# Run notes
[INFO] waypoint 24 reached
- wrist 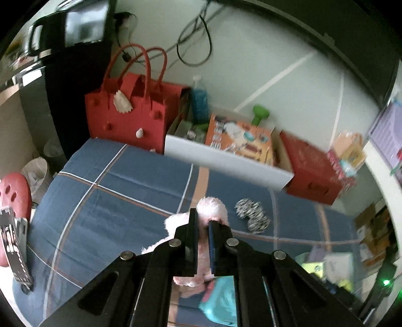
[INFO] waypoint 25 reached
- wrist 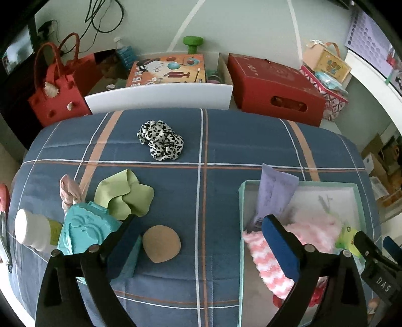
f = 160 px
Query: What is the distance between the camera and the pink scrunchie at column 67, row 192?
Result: Estimated at 6.2in.
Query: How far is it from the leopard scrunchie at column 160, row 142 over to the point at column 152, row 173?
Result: Just about 2.0in.
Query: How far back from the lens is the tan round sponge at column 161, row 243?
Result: 7.0in from the camera.
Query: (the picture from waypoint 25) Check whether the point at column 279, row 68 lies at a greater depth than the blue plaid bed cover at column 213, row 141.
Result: yep
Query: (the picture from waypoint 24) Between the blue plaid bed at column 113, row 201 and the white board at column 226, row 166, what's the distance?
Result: I'd say 11.9in.
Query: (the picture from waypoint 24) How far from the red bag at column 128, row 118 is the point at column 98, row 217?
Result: Estimated: 11.1in.
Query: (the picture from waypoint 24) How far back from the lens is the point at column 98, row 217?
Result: Estimated at 9.6in.
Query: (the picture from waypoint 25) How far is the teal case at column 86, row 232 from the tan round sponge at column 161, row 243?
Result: Straight line: 3.8in.
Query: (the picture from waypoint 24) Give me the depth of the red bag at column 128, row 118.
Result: I'd say 15.4in.
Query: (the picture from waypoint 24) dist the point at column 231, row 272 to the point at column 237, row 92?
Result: 25.4in
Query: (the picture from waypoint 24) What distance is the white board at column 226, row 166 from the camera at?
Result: Maybe 16.9in.
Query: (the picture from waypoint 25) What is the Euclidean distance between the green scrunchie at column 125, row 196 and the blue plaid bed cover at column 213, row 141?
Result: Close to 6.9in.
